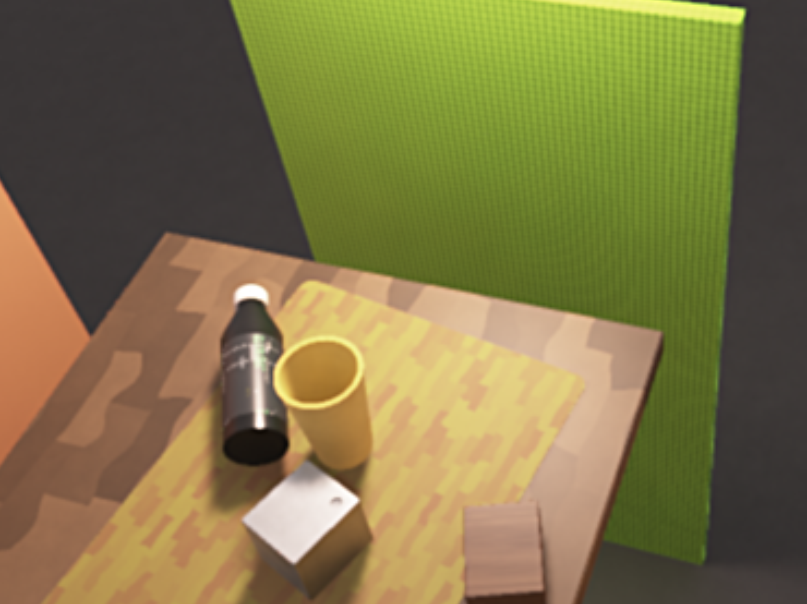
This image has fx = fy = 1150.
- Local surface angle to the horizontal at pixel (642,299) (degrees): 90
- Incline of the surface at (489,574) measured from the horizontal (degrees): 0
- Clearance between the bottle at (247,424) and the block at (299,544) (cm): 4.8
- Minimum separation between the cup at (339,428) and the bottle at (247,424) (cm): 1.4
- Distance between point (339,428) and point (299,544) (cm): 9.9
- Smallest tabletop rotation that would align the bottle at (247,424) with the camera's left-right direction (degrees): 83
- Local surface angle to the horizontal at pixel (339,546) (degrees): 90
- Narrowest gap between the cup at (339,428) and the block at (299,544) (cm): 2.3
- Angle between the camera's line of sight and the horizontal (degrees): 48
